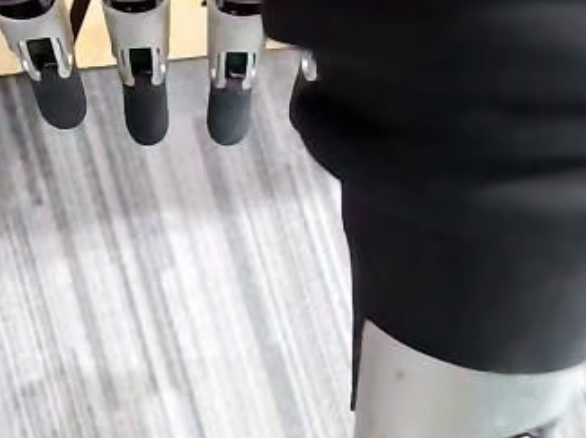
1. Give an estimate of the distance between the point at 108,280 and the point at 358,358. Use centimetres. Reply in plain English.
I get 59.6 centimetres.
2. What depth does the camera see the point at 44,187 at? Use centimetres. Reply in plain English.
The camera is 62.3 centimetres from the point at 44,187.
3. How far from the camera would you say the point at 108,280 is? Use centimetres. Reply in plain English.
Estimated at 63.4 centimetres.
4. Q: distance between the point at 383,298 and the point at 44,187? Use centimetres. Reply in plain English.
Around 63.0 centimetres, point to point.
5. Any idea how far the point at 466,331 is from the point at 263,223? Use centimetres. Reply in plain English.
Around 69.0 centimetres, point to point.
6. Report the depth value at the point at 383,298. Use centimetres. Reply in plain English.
That's 7.7 centimetres.
